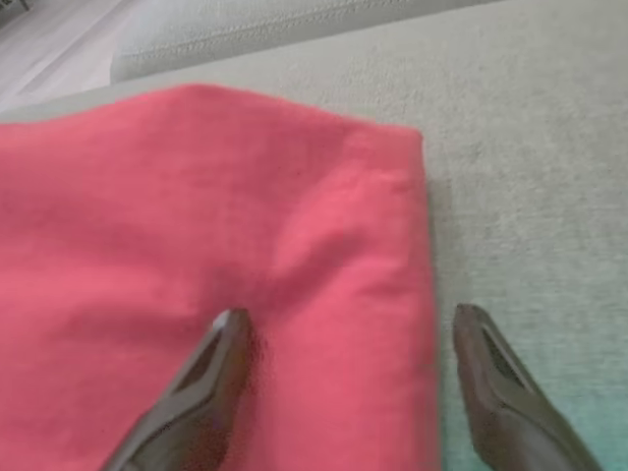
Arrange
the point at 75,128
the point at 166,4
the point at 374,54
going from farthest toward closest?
the point at 166,4 → the point at 374,54 → the point at 75,128

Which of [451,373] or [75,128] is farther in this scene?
[75,128]

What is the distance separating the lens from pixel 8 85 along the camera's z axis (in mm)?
1849

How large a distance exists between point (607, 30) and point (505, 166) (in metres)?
0.105

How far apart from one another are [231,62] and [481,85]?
0.579 feet

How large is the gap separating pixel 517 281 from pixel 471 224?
0.97 inches

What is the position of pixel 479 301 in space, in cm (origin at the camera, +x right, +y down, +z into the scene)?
(4.1, 1.6, 12.0)

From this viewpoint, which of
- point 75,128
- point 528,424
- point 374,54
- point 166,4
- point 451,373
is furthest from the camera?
point 166,4

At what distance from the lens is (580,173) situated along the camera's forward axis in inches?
5.64

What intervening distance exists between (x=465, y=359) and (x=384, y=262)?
0.090 ft

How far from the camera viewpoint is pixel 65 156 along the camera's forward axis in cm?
13.1

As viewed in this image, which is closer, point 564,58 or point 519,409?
point 519,409

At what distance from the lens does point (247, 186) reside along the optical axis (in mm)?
123

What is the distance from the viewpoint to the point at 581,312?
11.0 cm

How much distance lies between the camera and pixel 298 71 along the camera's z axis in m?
0.267

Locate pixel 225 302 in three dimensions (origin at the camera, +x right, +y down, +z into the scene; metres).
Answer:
(-0.020, 0.015, 0.114)

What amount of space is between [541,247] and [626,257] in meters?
0.020

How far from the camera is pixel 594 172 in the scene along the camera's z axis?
0.465 feet

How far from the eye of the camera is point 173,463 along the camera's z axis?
0.071 metres

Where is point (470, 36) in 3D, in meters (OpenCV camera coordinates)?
(0.075, -0.094, 0.243)

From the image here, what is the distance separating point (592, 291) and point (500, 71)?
11.9cm

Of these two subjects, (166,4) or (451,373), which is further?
(166,4)

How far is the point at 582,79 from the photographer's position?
0.180 m
